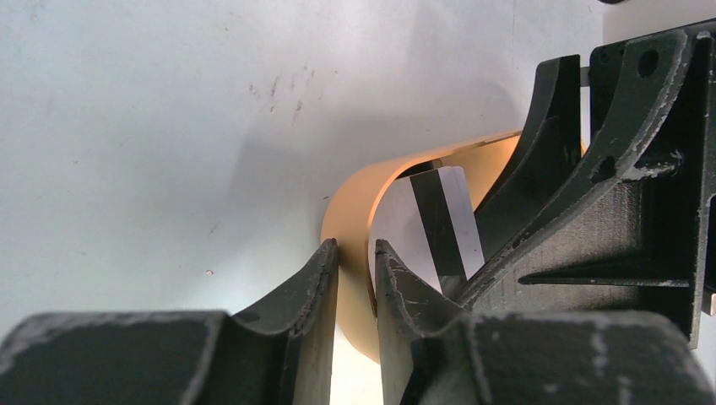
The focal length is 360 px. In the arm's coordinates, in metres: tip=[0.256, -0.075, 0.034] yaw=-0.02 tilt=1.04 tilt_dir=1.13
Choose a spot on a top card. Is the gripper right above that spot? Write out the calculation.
Top card: pixel (396, 224)
Spot straight below the gripper: (321, 242)
Error right in the picture ≈ 0.028 m
Error up in the picture ≈ 0.010 m
Picture right, in the arm's axes = (cos(yaw), sin(yaw)) = (cos(-0.02), sin(-0.02)) = (1.000, -0.020)
Picture up, in the arm's axes = (-sin(yaw), cos(yaw)) = (0.020, 1.000)
Move = error right × picture right + error up × picture up = 0.028 × (1.000, -0.020) + 0.010 × (0.020, 1.000) = (0.028, 0.009) m
New position = tip + move = (0.256, -0.075) + (0.028, 0.009) = (0.284, -0.066) m
Distance to move = √(0.028² + 0.009²) = 0.029 m
Lined up (within 0.02 m)? 0.029 ≥ 0.02, so no
